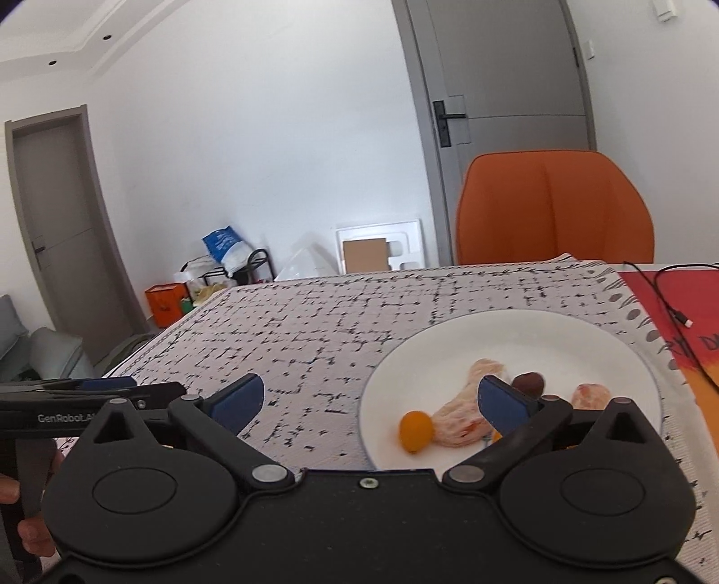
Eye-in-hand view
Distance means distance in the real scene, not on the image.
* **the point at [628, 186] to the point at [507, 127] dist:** 96 centimetres
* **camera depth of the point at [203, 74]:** 156 centimetres
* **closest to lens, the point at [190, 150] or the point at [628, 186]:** the point at [628, 186]
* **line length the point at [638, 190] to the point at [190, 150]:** 243 centimetres
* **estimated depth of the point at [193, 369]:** 35 centimetres
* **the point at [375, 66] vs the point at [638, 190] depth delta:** 44 centimetres
